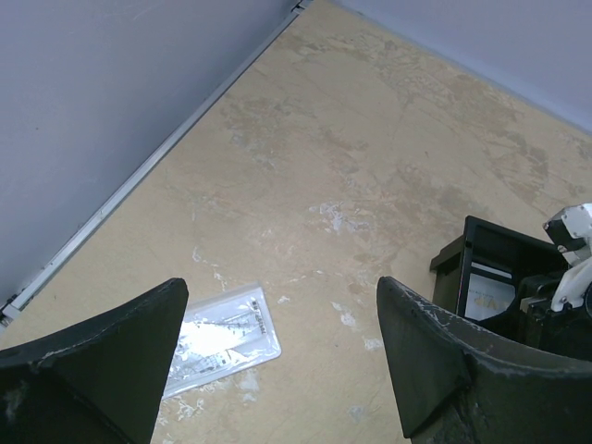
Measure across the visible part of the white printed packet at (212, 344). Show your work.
Actual size: about 7.8 cm
Opposite edges: (198, 303), (224, 376)
Apparent size = sqrt((224 - 198)^2 + (376 - 303)^2) = 77 px
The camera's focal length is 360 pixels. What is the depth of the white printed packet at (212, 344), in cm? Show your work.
Distance from the camera = focal length * actual size / apparent size = 360 * 7.8 / 77 = 36.5 cm
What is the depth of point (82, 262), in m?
0.382
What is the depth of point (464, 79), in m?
0.562
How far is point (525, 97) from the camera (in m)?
0.562
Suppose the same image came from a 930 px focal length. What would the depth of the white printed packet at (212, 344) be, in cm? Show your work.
Distance from the camera = focal length * actual size / apparent size = 930 * 7.8 / 77 = 94.2 cm
